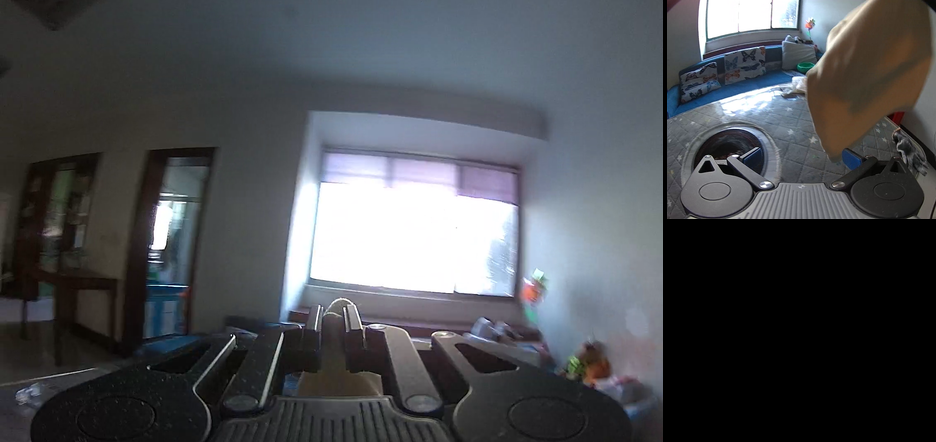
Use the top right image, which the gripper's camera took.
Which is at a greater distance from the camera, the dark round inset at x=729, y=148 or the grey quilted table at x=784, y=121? The grey quilted table is more distant.
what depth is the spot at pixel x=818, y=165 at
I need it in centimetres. The spot at pixel x=818, y=165 sits about 28.4cm away.
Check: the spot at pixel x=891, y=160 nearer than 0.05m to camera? nope
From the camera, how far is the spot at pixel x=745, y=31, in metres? It's about 1.881m away.
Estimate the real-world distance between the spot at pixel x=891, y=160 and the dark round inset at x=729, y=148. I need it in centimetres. It's about 36.0cm.
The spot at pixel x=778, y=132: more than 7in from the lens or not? yep
